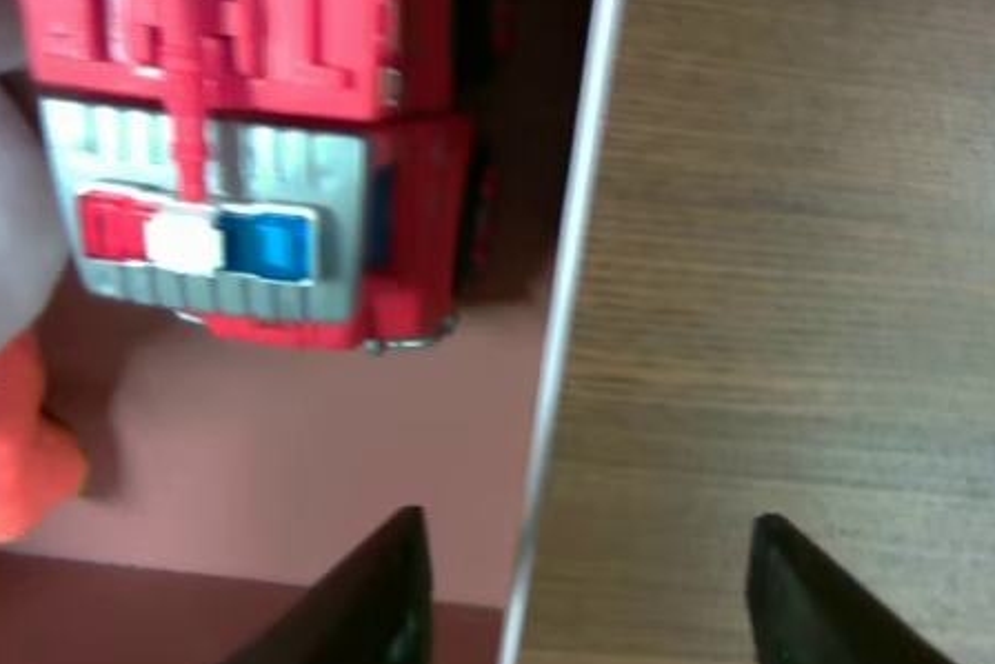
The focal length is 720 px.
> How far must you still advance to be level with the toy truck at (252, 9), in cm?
Roughly 2.1 cm.
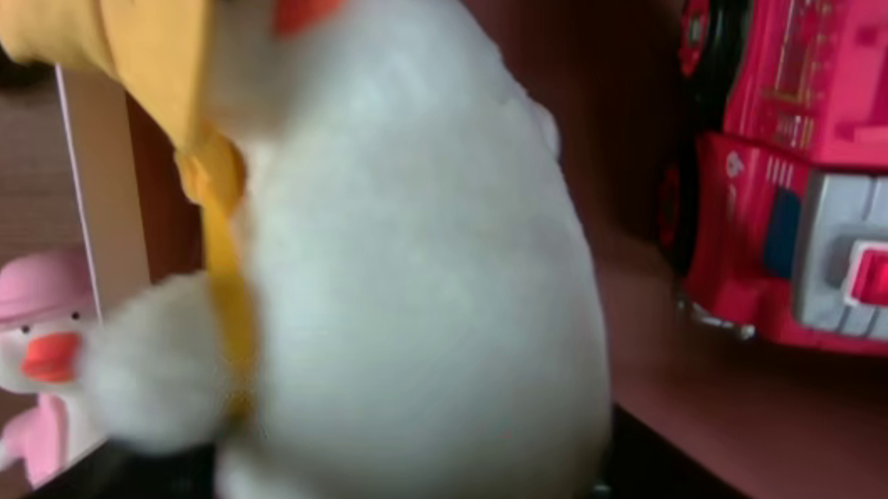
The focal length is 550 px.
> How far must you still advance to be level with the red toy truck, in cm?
Roughly 0.9 cm.
